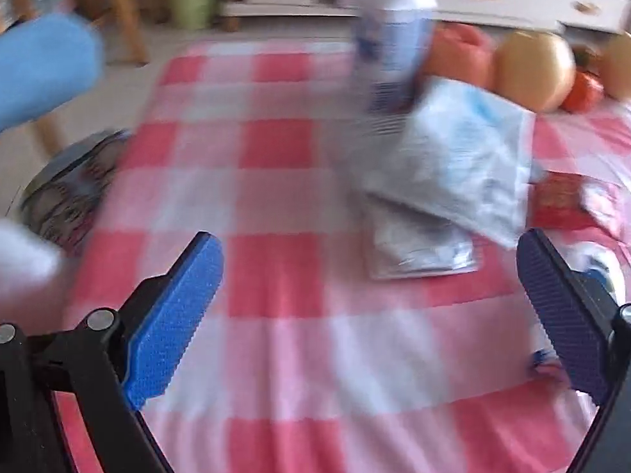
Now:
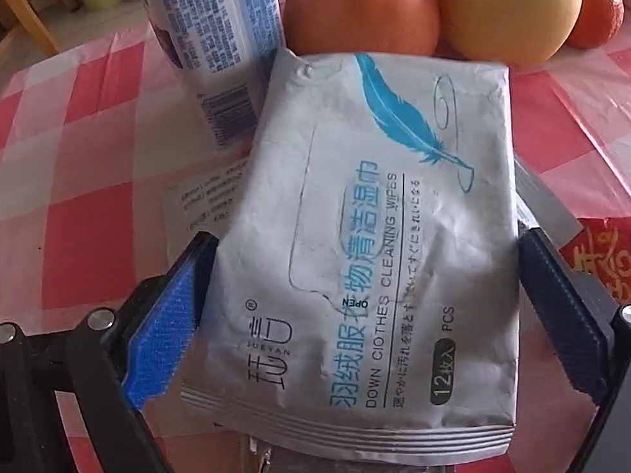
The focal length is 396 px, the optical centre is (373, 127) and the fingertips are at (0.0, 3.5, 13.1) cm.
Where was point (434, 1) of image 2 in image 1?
[494, 67]
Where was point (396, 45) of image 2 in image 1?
[475, 83]
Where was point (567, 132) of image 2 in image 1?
[551, 147]
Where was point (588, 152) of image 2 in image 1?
[562, 158]
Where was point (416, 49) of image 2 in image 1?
[485, 87]
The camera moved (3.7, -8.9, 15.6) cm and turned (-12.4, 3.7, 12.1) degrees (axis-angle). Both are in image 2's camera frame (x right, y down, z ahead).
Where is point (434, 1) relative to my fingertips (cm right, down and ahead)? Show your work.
Same point in image 1: (494, 67)
Lens distortion: too large to triangulate
Depth ≈ 16.7 cm
Right of the camera ≈ 2.7 cm
Down from the camera ≈ -5.6 cm
From the fingertips = (right, down, depth) - fingertips = (2.7, -5.6, 16.7) - (0.0, 3.5, 13.1) = (2.7, -9.1, 3.6) cm
If I closed now, would that point be between the fingertips? no
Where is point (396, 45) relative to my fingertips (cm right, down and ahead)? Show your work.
Same point in image 1: (475, 83)
Lens distortion: small
Without the rotation = (475, 83) rotated by (12.4, -3.7, -12.1) degrees = (432, -25)
Shift in y = -25 - 45 = -70 px
Pixels from centre = -25 - 127 = -152 px
Depth = (focal length * move down - pixels from centre * move ahead) / shift = (396 * (-8.9) - (-152) * 15.6) / (-70) = (-3524.4 - (-2371.2)) / (-70) = -1153.2 / (-70) = 16.5 cm
Right of the camera = (x - centre x) * depth / focal length = (396 - 373) * 16.5 / 396 = 1.0 cm
Down from the camera = (y - centre y) * depth / focal length = (45 - 127) * 16.5 / 396 = -3.4 cm
From the fingertips = (right, down, depth) - fingertips = (1.0, -3.4, 16.5) - (0.0, 3.5, 13.1) = (1.0, -6.9, 3.4) cm
If I closed now, would that point be between the fingertips? no
